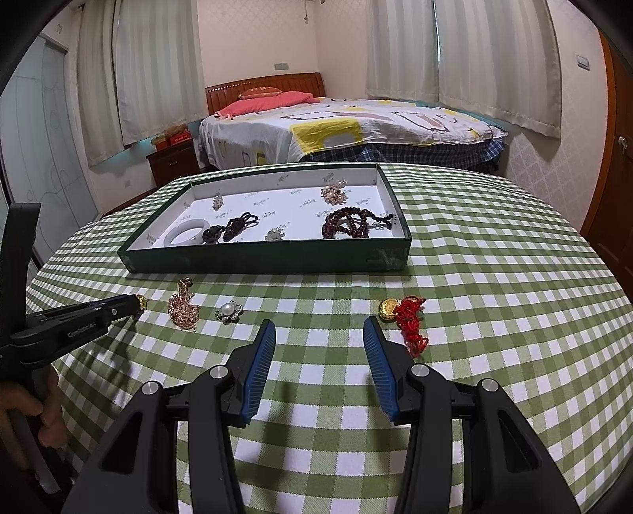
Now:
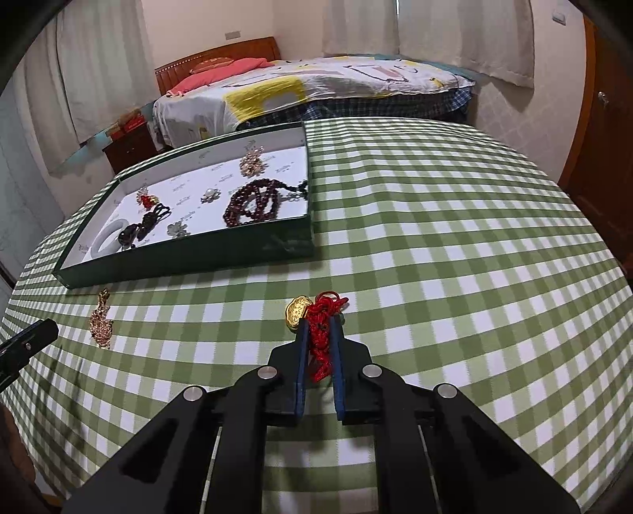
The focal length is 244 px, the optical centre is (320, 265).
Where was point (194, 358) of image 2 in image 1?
[307, 342]
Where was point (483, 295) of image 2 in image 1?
[522, 308]
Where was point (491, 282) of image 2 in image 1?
[527, 299]
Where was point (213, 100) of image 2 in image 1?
[277, 129]
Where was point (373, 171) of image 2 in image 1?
[436, 213]
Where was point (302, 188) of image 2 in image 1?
[386, 220]
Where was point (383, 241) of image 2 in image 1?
[452, 266]
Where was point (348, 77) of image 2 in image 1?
[398, 124]
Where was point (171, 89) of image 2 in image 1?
[220, 111]
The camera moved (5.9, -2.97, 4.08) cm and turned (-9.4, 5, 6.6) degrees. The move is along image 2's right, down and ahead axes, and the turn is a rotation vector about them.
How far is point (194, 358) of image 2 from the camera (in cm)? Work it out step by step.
Same point in image 1: (307, 342)
Lens distortion: too large to triangulate
Estimated depth ≈ 12.8 cm
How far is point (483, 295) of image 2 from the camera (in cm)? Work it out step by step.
Same point in image 1: (522, 308)
Lens distortion: too large to triangulate
Estimated depth ≈ 13.4 cm
